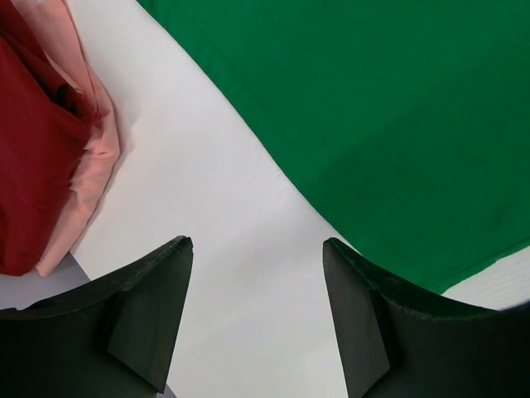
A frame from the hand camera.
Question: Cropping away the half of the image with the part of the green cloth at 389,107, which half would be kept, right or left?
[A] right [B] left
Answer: B

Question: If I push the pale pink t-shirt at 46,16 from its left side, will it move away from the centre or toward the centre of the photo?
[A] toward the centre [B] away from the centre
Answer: A

